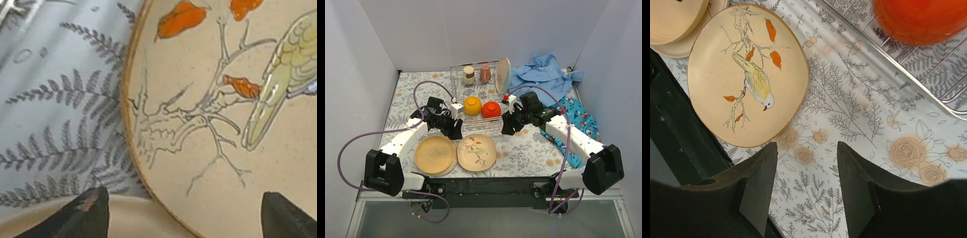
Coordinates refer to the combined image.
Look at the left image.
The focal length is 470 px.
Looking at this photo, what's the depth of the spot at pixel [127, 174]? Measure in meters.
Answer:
Maybe 0.239 m.
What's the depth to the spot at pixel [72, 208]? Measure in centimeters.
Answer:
I'd estimate 12.4 cm.
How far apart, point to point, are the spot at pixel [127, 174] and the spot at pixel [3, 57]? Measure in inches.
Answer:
Straight line: 3.2 in.
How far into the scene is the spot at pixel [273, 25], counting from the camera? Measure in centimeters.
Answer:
Depth: 23.7 cm.
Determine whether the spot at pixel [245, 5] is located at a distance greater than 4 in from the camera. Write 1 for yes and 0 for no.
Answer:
1
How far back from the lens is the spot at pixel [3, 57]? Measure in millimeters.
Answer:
Roughly 216 mm.
